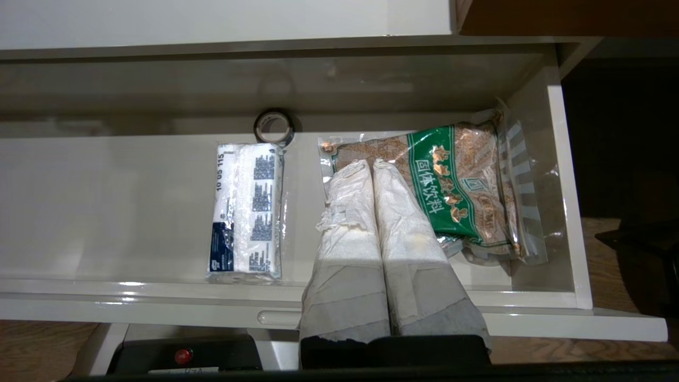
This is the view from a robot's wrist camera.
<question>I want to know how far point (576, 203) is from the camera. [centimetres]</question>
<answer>36.1 cm.</answer>
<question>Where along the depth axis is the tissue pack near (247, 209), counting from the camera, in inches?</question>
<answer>18.3 in.</answer>
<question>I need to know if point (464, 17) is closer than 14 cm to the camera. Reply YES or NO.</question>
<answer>NO.</answer>
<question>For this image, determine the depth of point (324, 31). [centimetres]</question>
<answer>33.9 cm.</answer>
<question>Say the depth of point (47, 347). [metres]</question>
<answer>0.854 m.</answer>
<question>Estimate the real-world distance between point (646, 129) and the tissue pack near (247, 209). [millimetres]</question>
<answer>1063 mm.</answer>
